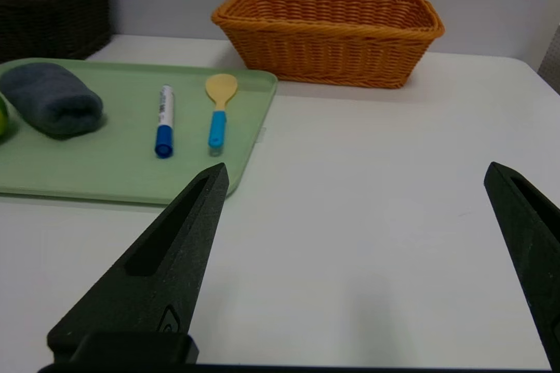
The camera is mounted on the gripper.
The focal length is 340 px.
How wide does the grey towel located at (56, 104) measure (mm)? around 65 mm
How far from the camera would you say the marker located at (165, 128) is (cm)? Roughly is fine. around 34 cm
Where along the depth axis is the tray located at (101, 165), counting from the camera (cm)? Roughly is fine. around 31 cm
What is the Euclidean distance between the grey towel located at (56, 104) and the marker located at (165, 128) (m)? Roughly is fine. around 0.10 m
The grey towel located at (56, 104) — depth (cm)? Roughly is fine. around 32 cm
